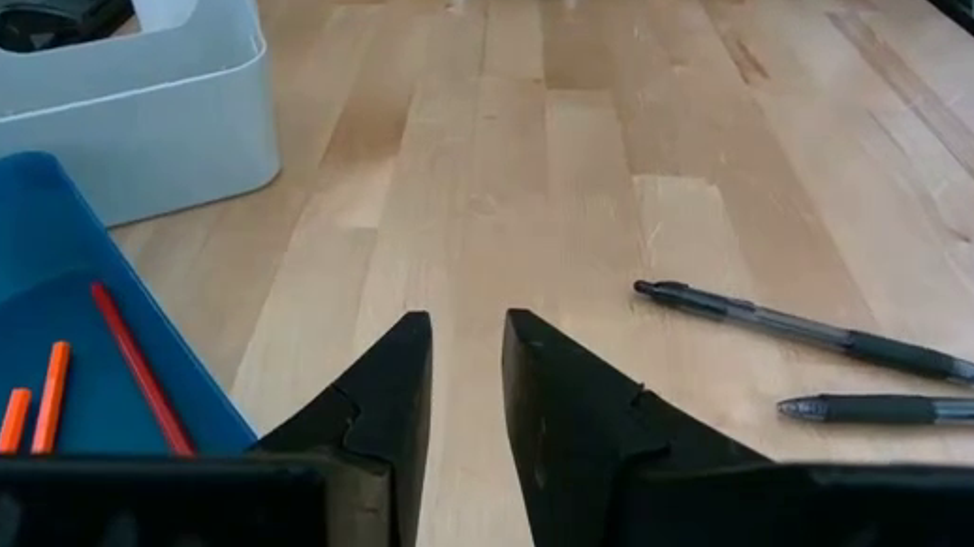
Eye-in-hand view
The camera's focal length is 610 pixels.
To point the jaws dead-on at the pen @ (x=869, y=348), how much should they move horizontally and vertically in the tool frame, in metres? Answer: 0.181 m right, then 0.076 m down
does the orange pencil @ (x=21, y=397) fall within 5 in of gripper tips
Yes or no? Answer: no
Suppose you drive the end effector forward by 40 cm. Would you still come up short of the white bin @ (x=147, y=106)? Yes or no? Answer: no
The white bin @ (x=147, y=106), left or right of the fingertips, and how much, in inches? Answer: 5.6 in left
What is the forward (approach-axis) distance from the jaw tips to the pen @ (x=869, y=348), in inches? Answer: 5.0 in
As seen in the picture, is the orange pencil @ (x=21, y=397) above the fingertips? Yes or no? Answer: no
